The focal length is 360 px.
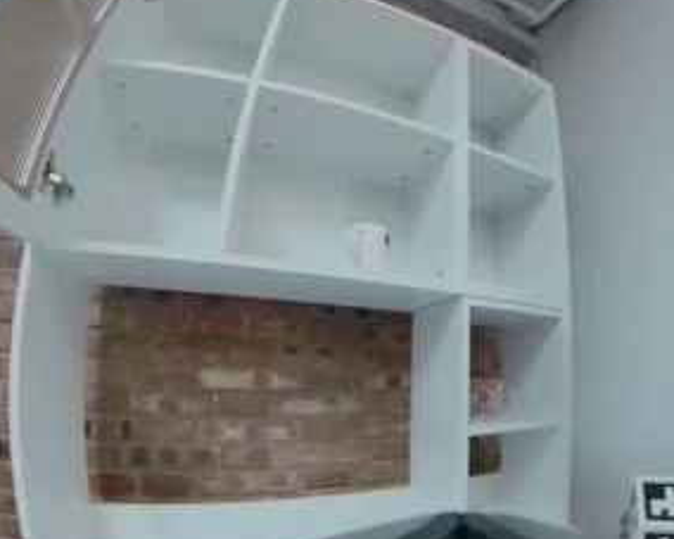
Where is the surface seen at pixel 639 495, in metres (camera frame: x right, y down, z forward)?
(0.298, 0.225, 0.228)

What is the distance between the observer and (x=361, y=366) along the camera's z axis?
84.8 centimetres

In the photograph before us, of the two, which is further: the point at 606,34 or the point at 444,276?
the point at 606,34

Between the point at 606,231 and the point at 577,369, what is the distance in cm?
45.9

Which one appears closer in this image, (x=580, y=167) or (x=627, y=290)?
(x=627, y=290)

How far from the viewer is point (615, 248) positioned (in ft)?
2.851

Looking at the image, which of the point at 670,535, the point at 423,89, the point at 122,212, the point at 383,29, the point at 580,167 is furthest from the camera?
the point at 580,167

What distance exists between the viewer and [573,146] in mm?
1103

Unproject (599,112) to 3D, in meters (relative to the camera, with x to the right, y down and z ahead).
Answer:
(0.850, -0.592, 0.998)

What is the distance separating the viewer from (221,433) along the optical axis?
2.427ft

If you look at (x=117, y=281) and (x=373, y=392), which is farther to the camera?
(x=373, y=392)

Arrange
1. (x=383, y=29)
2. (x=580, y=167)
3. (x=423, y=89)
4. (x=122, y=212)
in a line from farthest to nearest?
(x=580, y=167) > (x=423, y=89) > (x=383, y=29) > (x=122, y=212)

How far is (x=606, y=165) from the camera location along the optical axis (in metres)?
0.947

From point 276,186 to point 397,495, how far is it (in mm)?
751

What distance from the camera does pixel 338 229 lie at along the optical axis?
2.784ft

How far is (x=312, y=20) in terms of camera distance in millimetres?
807

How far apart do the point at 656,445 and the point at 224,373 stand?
110.1 cm

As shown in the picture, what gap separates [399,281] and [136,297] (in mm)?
567

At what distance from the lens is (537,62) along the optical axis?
1.345 meters

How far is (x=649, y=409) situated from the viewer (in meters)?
0.655

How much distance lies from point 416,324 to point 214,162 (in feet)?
1.903

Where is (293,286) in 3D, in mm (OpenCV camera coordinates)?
(-78, 28, 651)

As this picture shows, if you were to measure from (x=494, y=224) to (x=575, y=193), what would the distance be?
1.303ft
